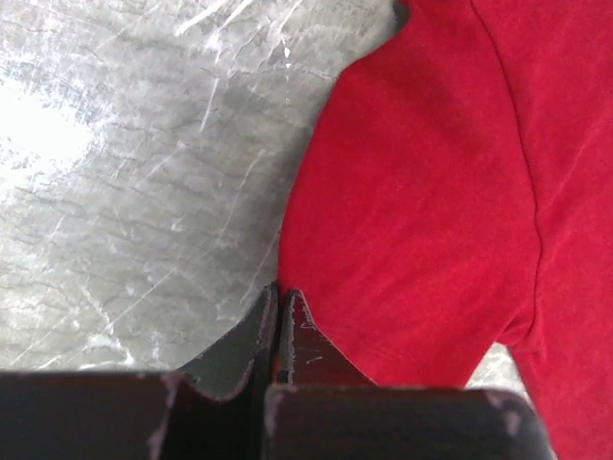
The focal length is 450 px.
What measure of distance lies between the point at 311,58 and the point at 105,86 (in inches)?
2.95

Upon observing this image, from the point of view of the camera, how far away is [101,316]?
0.19 m

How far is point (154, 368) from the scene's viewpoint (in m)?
0.20

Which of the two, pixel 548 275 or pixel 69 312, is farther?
pixel 548 275

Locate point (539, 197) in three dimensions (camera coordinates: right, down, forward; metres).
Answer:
(0.120, -0.017, 0.228)

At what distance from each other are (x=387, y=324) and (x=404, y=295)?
0.02 metres

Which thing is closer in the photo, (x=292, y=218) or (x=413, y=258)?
(x=292, y=218)

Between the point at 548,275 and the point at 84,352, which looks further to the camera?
the point at 548,275

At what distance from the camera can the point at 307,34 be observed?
16.6 centimetres

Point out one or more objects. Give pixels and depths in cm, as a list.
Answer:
- crimson t-shirt (452,174): 20.7 cm

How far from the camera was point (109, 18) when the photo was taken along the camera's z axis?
0.475ft

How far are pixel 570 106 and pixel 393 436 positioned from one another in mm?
233

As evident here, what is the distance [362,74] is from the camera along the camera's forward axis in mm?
176

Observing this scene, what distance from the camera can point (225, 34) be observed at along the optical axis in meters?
0.16

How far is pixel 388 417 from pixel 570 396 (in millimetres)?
357

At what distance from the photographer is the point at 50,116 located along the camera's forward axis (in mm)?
151

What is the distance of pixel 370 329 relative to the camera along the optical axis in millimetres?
230

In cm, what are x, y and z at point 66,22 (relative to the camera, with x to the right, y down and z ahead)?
(-7.7, -6.6, 14.2)
